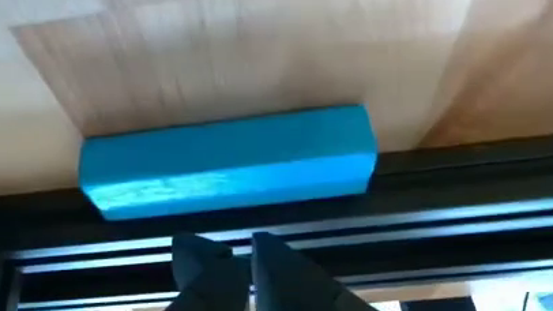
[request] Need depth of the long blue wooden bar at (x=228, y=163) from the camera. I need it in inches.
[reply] 4.4 in.
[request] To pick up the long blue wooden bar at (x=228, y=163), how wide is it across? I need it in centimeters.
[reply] 2.5 cm.
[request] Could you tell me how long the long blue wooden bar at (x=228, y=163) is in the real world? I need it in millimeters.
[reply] 76 mm.
